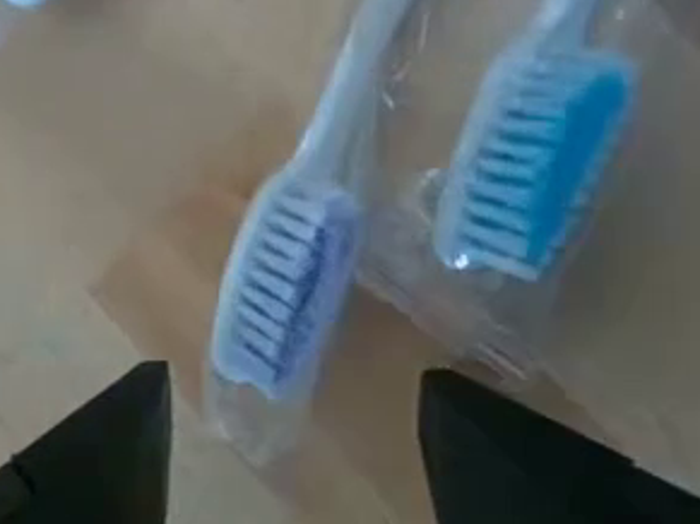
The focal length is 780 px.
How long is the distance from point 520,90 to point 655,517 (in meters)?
0.082

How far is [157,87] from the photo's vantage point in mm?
149

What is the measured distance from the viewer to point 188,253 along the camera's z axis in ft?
0.492

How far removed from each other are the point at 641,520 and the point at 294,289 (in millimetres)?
72

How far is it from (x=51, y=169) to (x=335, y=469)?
8.3 cm

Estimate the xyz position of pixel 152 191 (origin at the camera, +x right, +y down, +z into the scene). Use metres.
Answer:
(-0.039, -0.014, 0.150)

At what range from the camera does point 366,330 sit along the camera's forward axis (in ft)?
0.479

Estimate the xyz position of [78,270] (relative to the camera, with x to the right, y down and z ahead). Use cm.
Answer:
(-5.6, 0.2, 15.4)

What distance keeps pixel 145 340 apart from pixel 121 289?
0.011 m

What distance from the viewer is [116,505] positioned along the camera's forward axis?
7.1 cm

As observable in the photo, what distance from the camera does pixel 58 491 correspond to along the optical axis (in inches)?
2.57

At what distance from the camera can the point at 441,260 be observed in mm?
137

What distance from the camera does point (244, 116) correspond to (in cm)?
14.6

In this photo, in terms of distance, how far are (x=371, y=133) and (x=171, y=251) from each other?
4.5 cm

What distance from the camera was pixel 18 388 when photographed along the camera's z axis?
157mm

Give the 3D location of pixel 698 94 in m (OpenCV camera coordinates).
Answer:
(0.056, -0.027, 0.136)

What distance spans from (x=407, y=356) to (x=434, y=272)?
17 millimetres

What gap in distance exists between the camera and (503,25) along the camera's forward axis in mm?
136
